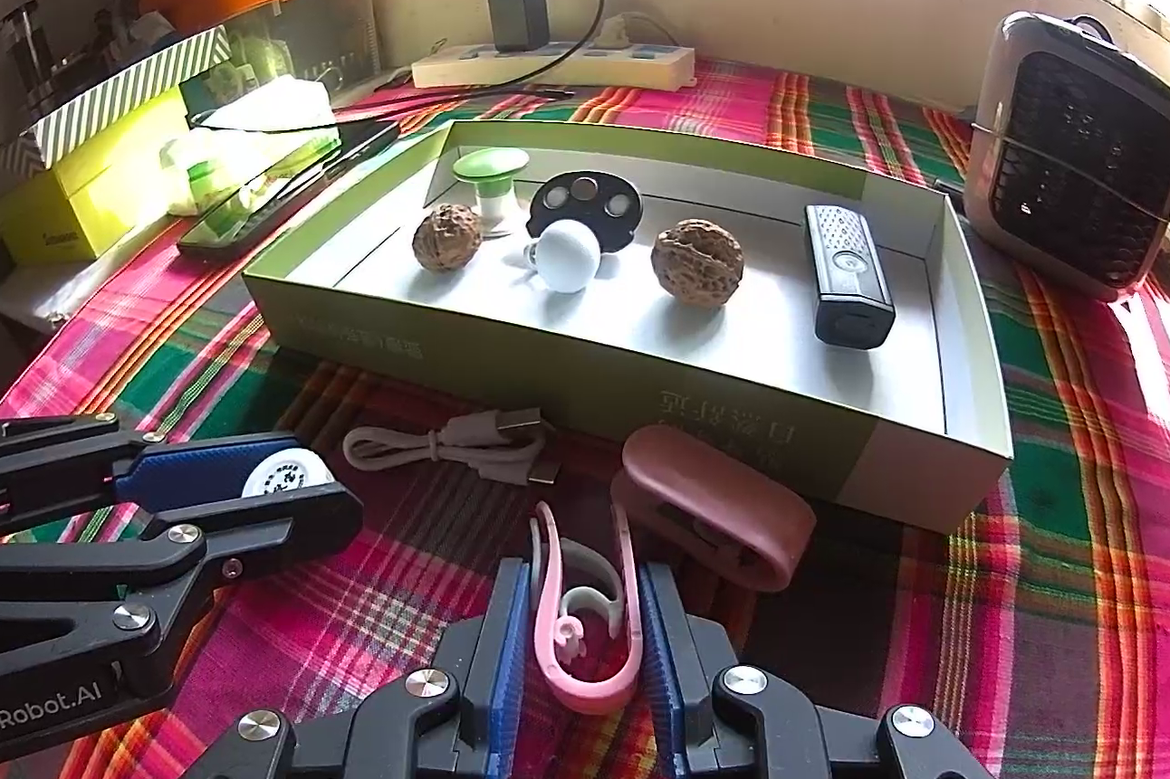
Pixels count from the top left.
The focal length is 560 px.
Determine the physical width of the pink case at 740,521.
~2.4 cm
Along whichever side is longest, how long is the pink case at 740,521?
~4.5 cm
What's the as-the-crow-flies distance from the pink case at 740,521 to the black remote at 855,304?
~8.9 cm
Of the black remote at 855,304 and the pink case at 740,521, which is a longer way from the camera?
the black remote
